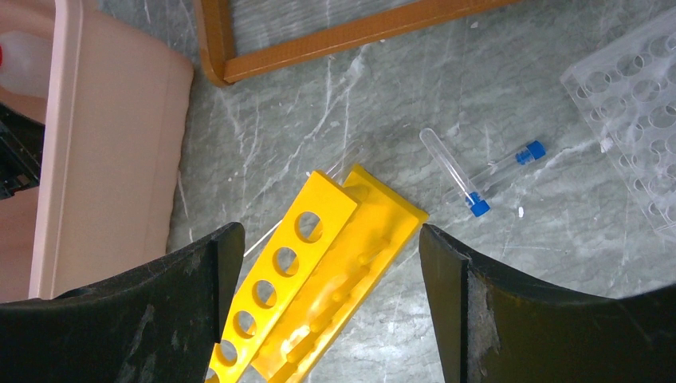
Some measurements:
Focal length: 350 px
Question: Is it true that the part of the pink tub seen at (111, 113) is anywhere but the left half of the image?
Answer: no

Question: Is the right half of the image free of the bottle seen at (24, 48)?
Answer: yes

